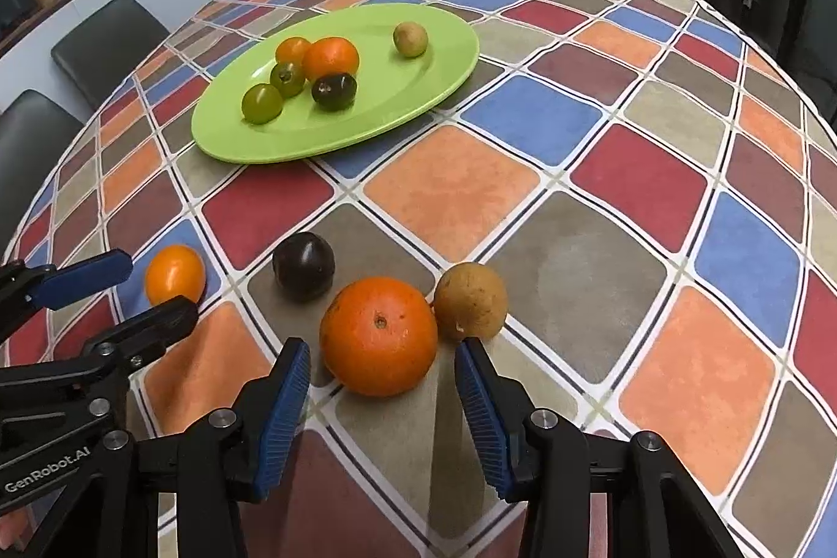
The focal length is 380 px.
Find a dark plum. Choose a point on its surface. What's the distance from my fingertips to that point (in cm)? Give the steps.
Where the fingertips would meet: pixel (385, 349), depth ~ 12.9 cm
Dark plum: pixel (303, 264), depth ~ 14.8 cm
Forward = object depth - fingertip depth = 14.8 - 12.9 = 1.9 cm
Right of the fingertips ~ -3.2 cm
Down from the fingertips ~ -2.9 cm
Straight-line distance = sqrt(forward**2 + right**2 + down**2) = sqrt(1.9**2 + (-3.2)**2 + (-2.9)**2) = 4.7 cm
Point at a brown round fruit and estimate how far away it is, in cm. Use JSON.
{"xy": [468, 301], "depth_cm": 11.9}
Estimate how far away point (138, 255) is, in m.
0.204
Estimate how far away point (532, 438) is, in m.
0.071
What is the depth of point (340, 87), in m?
0.213
